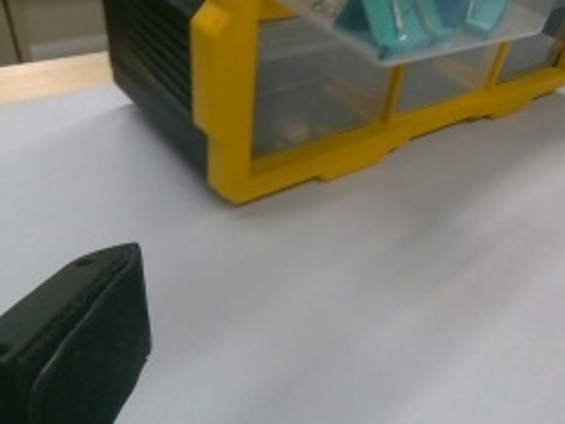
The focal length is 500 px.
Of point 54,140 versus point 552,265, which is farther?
point 54,140

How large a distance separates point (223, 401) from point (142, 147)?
0.627ft

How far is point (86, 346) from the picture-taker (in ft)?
0.241

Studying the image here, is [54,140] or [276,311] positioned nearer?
[276,311]

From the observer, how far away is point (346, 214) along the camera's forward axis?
307 mm

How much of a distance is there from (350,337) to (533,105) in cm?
33.6

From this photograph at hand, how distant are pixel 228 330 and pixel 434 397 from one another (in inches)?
3.86

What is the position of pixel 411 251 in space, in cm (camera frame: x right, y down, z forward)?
(7.5, 2.3, 28.7)

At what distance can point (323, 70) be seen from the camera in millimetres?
285

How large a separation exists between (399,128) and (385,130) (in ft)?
0.046

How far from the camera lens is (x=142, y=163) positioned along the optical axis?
32.5 centimetres

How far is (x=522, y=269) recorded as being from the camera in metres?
0.284

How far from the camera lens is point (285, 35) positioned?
0.244 m

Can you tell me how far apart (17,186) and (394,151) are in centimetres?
24.5

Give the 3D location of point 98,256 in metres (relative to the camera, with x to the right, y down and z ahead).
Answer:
(-0.032, 0.008, 0.090)

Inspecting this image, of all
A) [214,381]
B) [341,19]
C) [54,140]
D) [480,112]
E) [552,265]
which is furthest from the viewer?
[480,112]

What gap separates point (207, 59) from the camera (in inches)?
8.98

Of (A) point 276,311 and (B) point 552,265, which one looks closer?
(A) point 276,311

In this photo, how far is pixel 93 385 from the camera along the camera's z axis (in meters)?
0.075

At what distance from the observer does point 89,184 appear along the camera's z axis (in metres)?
0.304

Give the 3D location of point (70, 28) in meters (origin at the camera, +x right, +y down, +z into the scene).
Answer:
(-0.528, -0.457, 1.314)

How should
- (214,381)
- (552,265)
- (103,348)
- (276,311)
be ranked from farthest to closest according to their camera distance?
1. (552,265)
2. (276,311)
3. (214,381)
4. (103,348)

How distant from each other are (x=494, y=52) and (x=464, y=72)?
0.034m
